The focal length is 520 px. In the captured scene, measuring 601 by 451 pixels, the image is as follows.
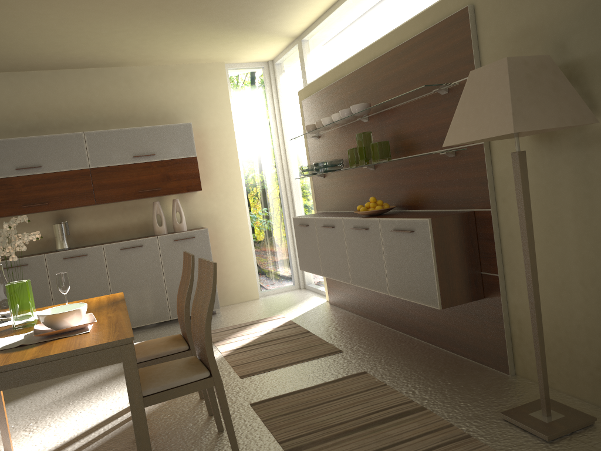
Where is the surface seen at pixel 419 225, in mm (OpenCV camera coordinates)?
(752, 2, 3278)

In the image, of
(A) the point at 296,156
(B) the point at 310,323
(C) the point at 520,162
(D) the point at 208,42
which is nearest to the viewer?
(C) the point at 520,162

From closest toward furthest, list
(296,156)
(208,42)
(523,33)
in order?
(523,33) < (208,42) < (296,156)

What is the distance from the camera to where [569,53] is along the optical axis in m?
2.53

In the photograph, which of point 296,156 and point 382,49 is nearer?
point 382,49

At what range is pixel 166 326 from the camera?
5.83 m

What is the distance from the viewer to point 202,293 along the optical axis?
2.83 m

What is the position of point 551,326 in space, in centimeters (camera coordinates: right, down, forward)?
(140, 56, 290)

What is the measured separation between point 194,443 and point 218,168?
402 cm

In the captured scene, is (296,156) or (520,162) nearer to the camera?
(520,162)

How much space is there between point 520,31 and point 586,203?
0.98 meters

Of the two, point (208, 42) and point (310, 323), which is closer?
point (310, 323)

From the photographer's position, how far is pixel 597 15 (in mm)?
2364

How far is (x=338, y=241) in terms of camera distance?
448 centimetres

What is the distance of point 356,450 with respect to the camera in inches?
102

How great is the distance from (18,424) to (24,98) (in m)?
3.61

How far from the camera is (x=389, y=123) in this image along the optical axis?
13.3ft

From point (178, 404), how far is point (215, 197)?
331 cm

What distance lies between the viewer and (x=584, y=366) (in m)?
2.74

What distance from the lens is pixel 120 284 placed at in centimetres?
572

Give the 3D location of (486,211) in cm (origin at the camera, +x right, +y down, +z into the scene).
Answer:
(114, -9, 319)

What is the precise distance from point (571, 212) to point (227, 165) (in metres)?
4.49

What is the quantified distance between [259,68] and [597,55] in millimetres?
4867
